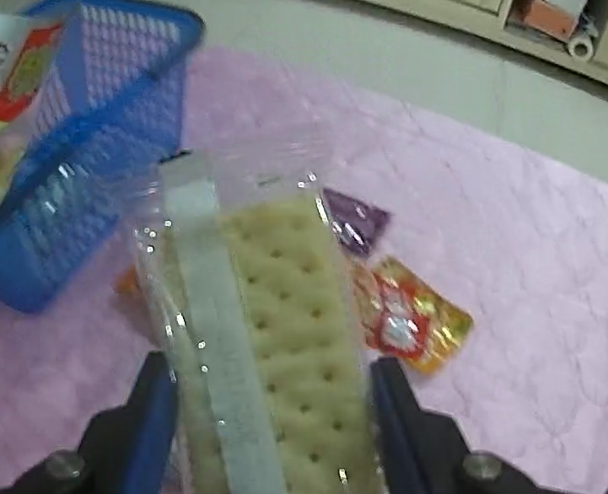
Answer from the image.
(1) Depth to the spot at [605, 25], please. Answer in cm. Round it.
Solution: The z-distance from the camera to the spot at [605, 25] is 123 centimeters.
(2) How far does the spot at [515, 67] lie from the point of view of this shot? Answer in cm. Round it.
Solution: The spot at [515, 67] sits 138 centimeters from the camera.
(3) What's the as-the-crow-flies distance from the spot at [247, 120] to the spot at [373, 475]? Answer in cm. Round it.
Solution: Going straight from the spot at [247, 120] to the spot at [373, 475] covers 40 centimeters.
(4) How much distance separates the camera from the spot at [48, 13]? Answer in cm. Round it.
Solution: The distance between the lens and the spot at [48, 13] is 36 centimeters.
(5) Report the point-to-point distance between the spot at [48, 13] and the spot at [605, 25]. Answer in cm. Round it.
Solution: The spot at [48, 13] and the spot at [605, 25] sit about 147 centimeters from each other.
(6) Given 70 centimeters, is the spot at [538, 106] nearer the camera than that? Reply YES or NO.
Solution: NO.
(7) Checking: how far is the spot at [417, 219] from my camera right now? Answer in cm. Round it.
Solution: Measured from the camera, the spot at [417, 219] is 41 centimeters away.
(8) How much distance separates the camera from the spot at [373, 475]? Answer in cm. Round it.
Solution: The camera is separated from the spot at [373, 475] by 10 centimeters.
